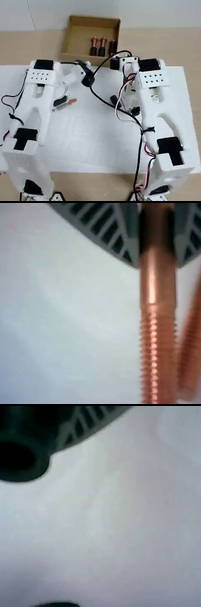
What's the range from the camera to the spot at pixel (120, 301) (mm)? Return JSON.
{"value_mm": 153}

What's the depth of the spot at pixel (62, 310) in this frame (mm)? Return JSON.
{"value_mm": 151}

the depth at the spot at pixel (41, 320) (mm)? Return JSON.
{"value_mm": 154}

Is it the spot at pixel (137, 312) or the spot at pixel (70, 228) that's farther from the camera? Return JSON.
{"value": "spot at pixel (137, 312)"}

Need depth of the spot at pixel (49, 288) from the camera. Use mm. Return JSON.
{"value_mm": 139}

